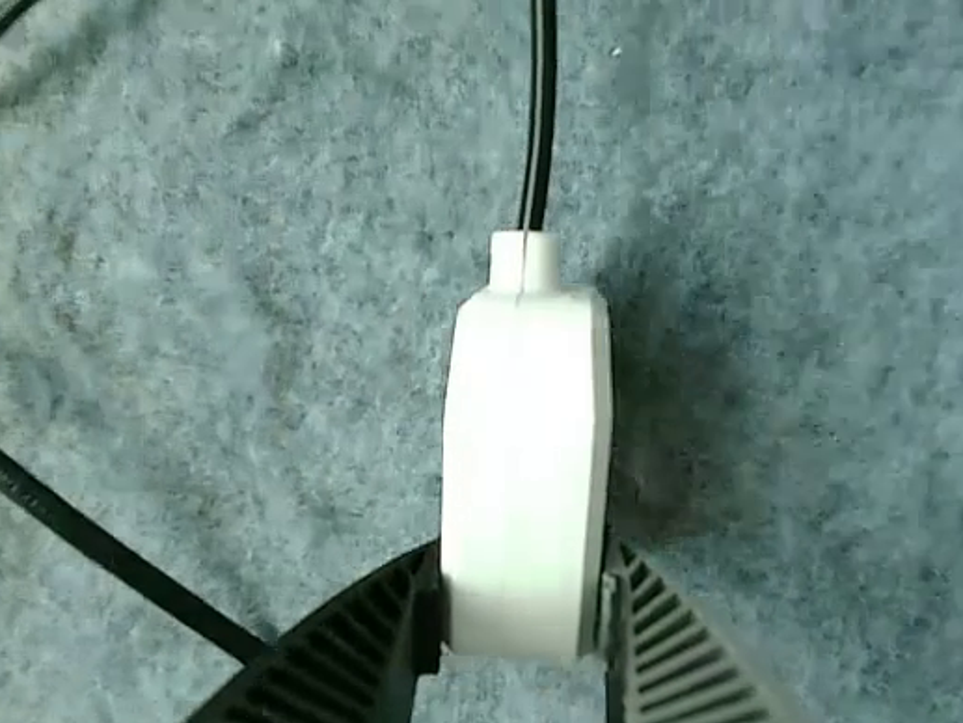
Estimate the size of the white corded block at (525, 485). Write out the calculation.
True size ≈ 6.1 cm
Edges: (519, 657), (534, 231)
Size in pixels = √((534 - 519)² + (657 - 231)²) = 426 px
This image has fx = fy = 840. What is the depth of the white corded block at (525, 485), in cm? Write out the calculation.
Depth = focal length · true size / size in pixels = 840 · 6.1 / 426 = 12.0 cm
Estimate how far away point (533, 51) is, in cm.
12.1
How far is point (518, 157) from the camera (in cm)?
13.1
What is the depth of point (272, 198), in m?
0.138
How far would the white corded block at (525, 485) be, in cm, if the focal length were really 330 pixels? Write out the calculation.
Depth = focal length · true size / size in pixels = 330 · 6.1 / 426 = 4.7 cm
